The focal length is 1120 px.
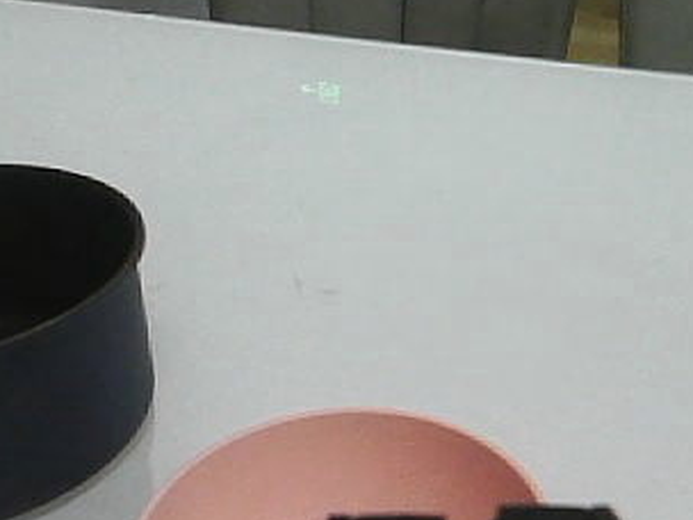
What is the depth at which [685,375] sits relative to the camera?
520 millimetres

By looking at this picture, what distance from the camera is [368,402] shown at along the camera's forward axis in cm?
51.2

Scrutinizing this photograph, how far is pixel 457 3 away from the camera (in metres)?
1.385

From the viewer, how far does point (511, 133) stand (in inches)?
30.52

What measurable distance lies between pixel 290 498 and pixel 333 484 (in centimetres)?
1.7

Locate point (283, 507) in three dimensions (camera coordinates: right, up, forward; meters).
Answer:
(-0.022, -0.088, 0.403)

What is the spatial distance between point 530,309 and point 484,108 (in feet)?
0.906

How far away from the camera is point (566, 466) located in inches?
18.39

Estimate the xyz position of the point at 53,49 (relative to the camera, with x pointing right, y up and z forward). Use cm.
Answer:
(-23.7, 17.1, 94.9)

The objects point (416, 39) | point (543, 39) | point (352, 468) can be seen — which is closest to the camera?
point (352, 468)

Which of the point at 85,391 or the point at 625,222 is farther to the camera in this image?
the point at 625,222

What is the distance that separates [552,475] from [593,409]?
51mm

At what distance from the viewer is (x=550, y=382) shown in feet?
1.710

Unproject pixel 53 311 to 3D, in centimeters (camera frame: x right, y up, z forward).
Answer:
(-14.3, -2.6, 56.9)

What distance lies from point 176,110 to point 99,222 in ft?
1.040

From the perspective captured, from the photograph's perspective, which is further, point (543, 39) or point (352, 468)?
point (543, 39)

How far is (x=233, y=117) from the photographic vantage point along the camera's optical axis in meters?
0.815

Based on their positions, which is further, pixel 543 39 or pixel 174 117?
pixel 543 39

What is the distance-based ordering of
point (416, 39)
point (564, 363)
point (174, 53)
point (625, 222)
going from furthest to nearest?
point (416, 39) → point (174, 53) → point (625, 222) → point (564, 363)

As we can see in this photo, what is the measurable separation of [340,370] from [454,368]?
0.179ft

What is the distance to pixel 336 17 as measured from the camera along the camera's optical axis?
4.766ft

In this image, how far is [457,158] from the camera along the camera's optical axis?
74.4 centimetres

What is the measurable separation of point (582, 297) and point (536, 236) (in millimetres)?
72
